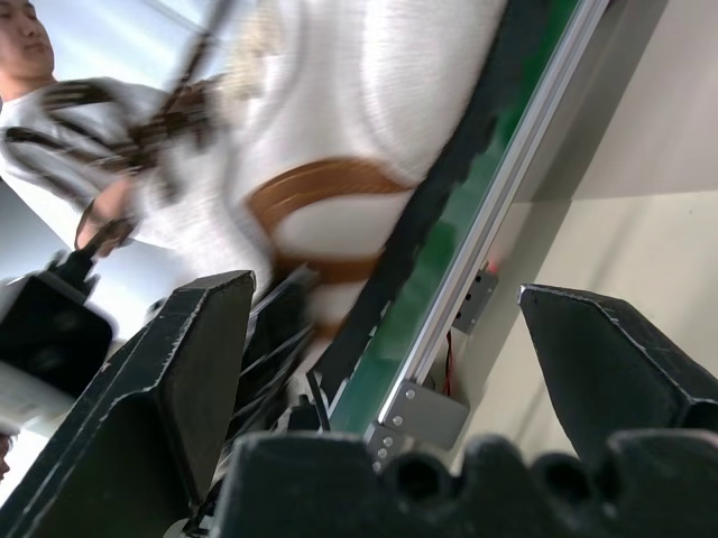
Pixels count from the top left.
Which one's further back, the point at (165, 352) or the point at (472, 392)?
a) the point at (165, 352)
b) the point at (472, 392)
b

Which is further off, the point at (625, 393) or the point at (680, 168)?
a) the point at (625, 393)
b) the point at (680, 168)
b

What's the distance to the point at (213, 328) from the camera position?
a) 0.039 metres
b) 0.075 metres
b

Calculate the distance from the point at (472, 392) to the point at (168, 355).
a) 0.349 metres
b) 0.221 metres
a

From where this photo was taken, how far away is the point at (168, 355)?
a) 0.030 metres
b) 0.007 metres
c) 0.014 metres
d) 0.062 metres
d

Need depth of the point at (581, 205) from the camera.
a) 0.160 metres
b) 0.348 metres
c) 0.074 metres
b

